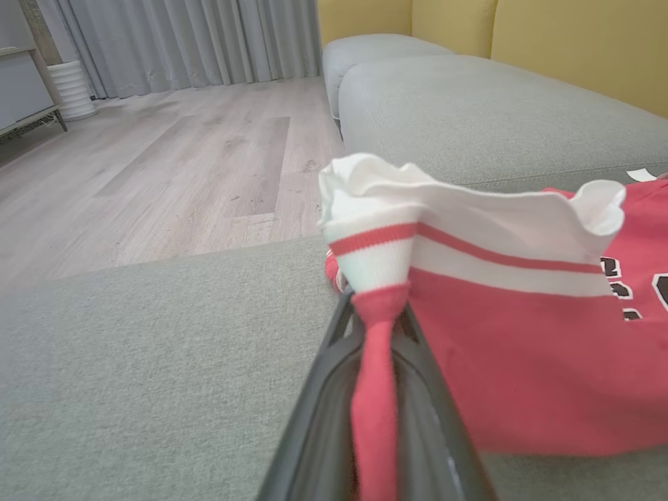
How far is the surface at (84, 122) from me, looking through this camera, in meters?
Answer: 2.57 meters
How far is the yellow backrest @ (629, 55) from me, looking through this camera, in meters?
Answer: 0.68 meters
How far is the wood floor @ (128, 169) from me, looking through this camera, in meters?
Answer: 1.65 meters
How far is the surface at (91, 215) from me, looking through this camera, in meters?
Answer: 1.29 meters
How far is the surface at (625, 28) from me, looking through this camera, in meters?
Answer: 0.69 meters
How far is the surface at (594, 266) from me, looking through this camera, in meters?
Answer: 0.11 meters
